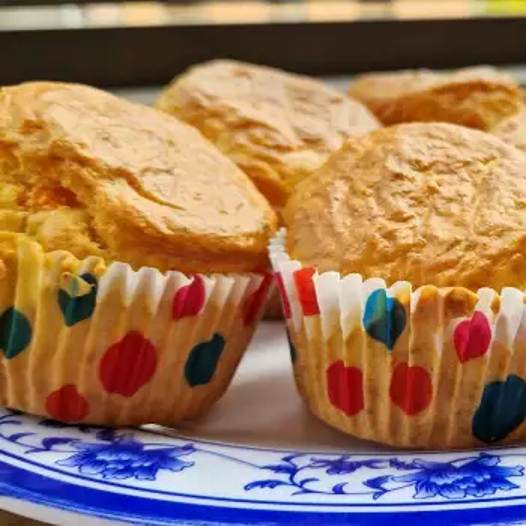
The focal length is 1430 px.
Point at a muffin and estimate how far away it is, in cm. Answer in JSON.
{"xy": [433, 286], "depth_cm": 27.9}
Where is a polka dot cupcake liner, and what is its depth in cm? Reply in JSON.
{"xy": [430, 355], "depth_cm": 28.1}
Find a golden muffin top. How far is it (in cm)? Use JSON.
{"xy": [438, 214], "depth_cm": 29.3}
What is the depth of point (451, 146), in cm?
31.2
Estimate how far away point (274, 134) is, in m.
0.355
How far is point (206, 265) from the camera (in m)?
0.292
